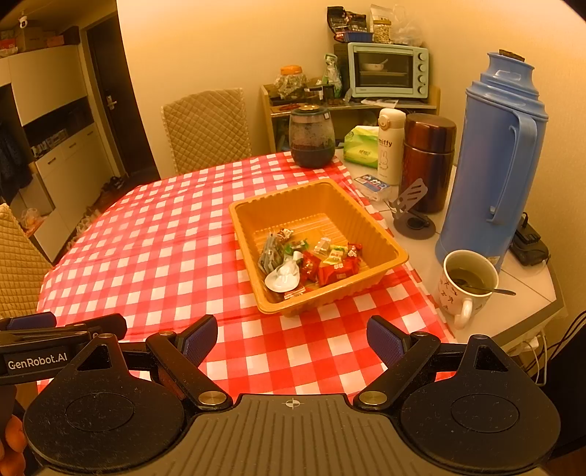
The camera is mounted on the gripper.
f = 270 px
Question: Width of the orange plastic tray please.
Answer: 0.215 meters.

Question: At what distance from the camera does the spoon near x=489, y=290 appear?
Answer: 0.296 meters.

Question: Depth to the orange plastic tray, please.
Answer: 0.559 meters.

